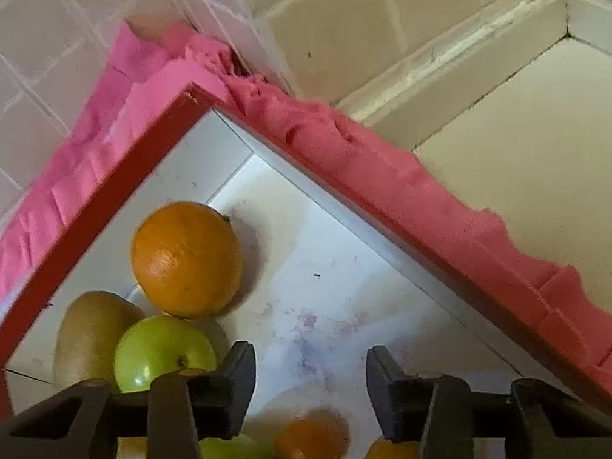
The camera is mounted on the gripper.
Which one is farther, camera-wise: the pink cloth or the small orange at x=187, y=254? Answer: the pink cloth
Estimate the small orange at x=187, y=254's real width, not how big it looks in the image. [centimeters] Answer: 5.3 centimeters
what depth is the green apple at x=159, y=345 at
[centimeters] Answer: 18.9 centimeters
